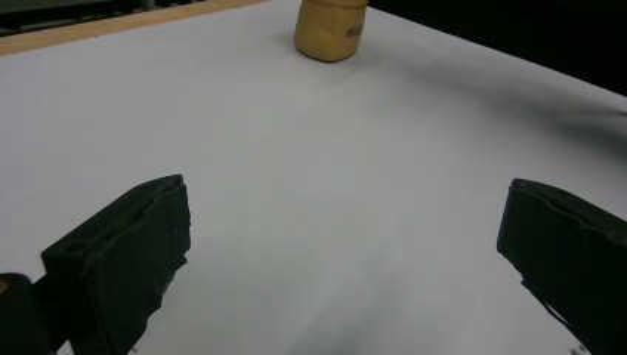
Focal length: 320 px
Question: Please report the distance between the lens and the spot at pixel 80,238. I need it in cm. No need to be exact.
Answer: The spot at pixel 80,238 sits 6 cm from the camera.

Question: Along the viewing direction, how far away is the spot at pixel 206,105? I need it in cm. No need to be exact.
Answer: The camera is separated from the spot at pixel 206,105 by 27 cm.

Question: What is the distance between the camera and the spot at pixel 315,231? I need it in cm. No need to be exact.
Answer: From the viewpoint of this photo, the spot at pixel 315,231 is 19 cm away.

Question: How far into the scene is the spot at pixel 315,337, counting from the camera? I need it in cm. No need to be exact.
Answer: The camera's distance to the spot at pixel 315,337 comes out to 15 cm.

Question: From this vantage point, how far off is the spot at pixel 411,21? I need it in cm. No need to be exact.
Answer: The distance between the lens and the spot at pixel 411,21 is 53 cm.

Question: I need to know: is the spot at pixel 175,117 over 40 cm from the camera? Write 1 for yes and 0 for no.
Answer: 0

